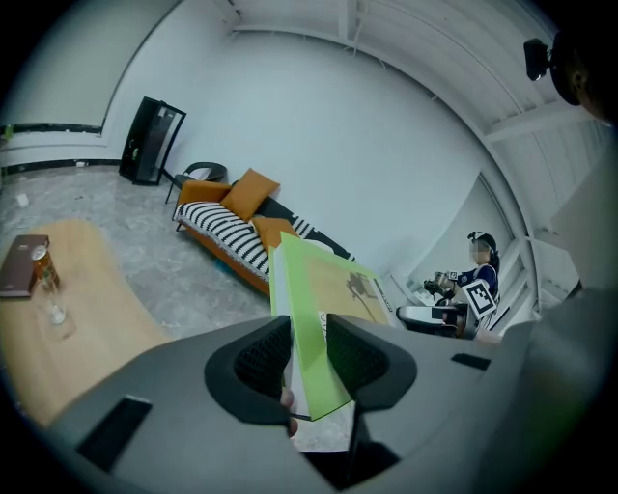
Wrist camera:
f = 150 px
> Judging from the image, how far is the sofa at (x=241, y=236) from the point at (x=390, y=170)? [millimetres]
1533 millimetres
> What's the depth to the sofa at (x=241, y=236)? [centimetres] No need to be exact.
111 centimetres
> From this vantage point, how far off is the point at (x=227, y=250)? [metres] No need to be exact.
0.99 metres
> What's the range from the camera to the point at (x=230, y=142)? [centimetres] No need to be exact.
147 centimetres
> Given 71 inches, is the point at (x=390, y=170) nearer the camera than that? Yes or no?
yes
